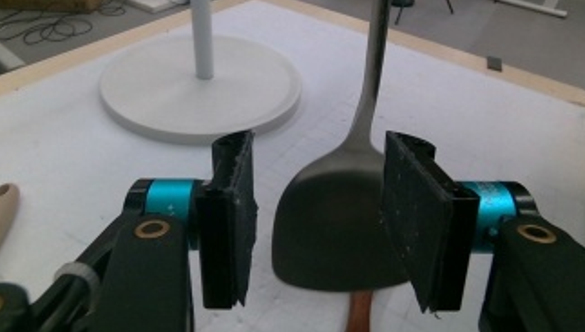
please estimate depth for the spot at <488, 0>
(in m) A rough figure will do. Close to 2.81 meters.
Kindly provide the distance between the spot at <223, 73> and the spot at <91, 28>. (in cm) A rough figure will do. Roughly 178 centimeters.
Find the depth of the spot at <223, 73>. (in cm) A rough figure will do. Roughly 42 centimeters.
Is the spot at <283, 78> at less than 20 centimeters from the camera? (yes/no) No.
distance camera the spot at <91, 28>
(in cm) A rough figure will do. The camera is 184 centimeters from the spot at <91, 28>.
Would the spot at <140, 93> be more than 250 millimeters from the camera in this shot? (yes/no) Yes.
